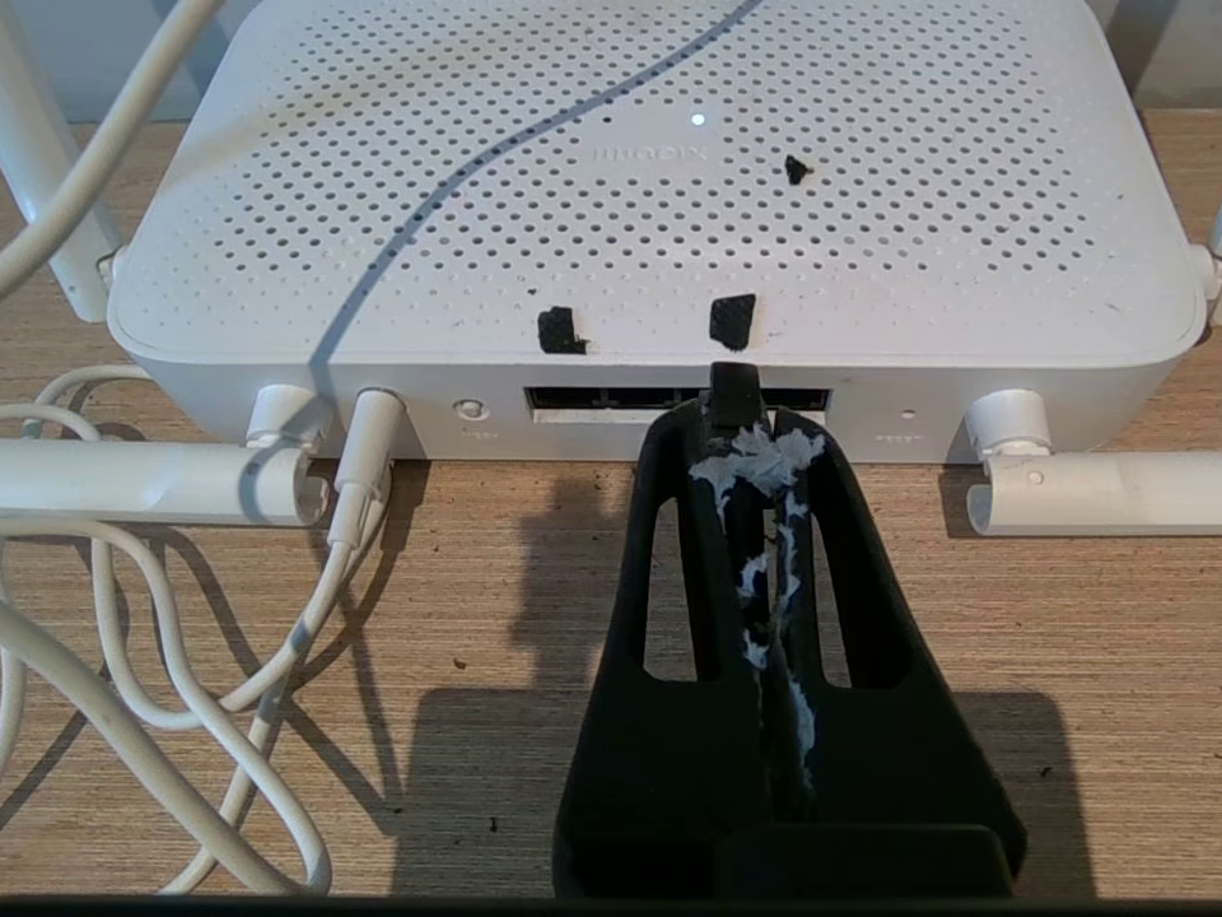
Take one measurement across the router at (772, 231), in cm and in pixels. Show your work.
Physical size ~ 19.3 cm
Edge pixels: (138, 231), (1181, 231)
Size in pixels = 1181 - 138 = 1043 px
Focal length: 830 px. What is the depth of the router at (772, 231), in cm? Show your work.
Depth = focal length * physical size / size in pixels = 830 * 19.3 / 1043 = 15.4 cm
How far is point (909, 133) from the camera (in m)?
0.160
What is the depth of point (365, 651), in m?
0.151
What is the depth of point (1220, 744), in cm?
13.7
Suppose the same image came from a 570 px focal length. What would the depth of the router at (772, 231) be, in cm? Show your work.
Depth = focal length * physical size / size in pixels = 570 * 19.3 / 1043 = 10.5 cm
